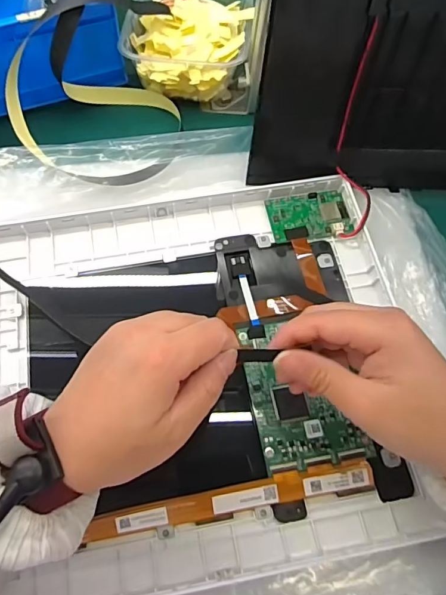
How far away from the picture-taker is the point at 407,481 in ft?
0.954

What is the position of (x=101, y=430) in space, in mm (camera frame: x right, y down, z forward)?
(-56, 60, 204)

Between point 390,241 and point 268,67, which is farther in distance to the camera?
point 390,241

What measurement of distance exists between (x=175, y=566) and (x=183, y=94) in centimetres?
36.8

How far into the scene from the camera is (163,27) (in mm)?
393

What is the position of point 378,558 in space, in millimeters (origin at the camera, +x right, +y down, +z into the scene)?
(93, 156, 285)

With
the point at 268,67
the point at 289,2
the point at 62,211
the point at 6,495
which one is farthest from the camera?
the point at 62,211

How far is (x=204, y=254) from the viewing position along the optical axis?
34.2 cm

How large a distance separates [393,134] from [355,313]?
0.603ft

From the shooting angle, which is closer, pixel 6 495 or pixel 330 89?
pixel 6 495

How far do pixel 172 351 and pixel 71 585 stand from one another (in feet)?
0.532

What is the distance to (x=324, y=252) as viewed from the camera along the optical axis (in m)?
0.349

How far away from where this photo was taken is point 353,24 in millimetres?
275

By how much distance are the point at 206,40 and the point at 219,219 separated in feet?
0.571

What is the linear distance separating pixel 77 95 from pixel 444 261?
1.109 feet

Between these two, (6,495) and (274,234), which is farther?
(274,234)

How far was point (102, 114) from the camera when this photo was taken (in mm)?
398

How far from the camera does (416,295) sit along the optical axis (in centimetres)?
35.1

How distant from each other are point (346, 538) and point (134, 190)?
0.937 ft

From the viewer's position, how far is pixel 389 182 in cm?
37.8

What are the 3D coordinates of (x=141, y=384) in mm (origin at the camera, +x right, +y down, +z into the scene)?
(-38, 39, 203)

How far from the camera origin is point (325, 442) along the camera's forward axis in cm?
29.4

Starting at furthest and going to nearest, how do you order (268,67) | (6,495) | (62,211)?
(62,211), (268,67), (6,495)
